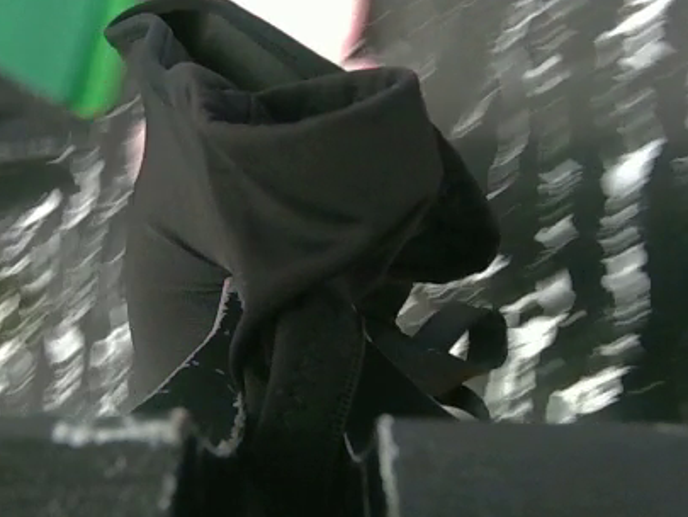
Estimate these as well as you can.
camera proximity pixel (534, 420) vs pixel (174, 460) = Pixel (174, 460).
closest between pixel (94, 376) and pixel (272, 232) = Pixel (272, 232).
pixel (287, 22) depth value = 50.4 centimeters.
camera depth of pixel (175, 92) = 11.8 centimeters.
